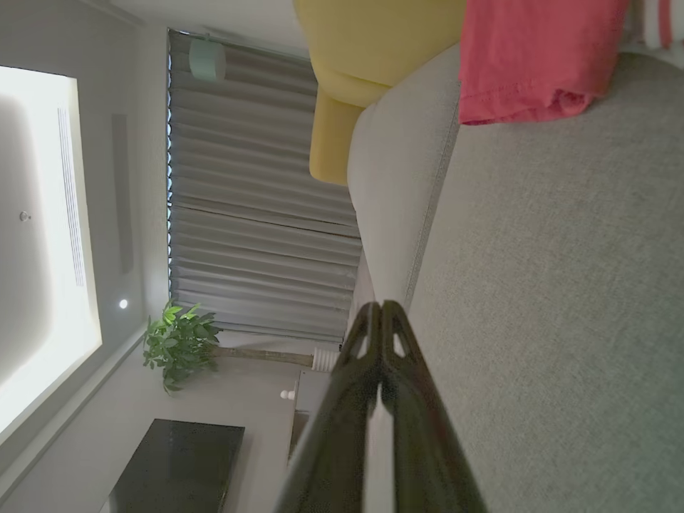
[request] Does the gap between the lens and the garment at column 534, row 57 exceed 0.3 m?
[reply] no
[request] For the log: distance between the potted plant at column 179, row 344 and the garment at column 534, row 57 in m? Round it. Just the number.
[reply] 3.6
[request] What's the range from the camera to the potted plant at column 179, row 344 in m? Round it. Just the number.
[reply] 3.3
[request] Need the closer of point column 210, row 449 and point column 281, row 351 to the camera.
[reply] point column 210, row 449
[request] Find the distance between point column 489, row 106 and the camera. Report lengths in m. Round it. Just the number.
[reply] 0.2
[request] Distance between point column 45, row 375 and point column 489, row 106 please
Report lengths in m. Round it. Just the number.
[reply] 3.7
